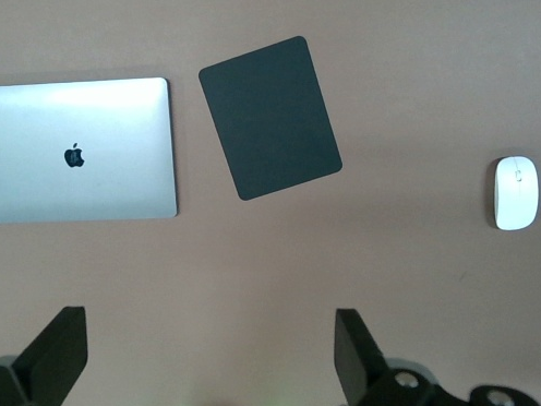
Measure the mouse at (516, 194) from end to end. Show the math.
Real size ≈ 11.1 cm
Opposite edges: (516, 156), (516, 229)
Size in pixels = 229 - 156 = 73 px
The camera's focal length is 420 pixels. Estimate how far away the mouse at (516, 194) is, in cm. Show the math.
Distance from the camera = focal length * real size / size in pixels = 420 * 11.1 / 73 = 63.9 cm
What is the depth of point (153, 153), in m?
0.638
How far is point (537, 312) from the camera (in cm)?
67.3
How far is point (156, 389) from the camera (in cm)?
72.0
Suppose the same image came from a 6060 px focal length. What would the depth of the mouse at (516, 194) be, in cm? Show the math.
Distance from the camera = focal length * real size / size in pixels = 6060 * 11.1 / 73 = 921.5 cm
